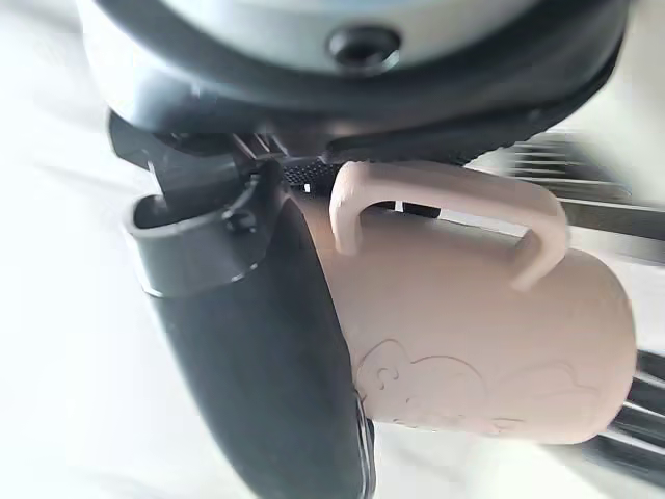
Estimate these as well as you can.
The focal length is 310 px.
[INFO] pixel (227, 375) z-depth: 6.8 centimeters
[INFO] Euclidean pixel (289, 239)–pixel (510, 203): 6.5 centimeters
[INFO] camera-to-pixel (426, 187) distance: 8.2 centimeters
[INFO] 3D dist pixel (547, 317) to pixel (227, 375): 9.7 centimeters
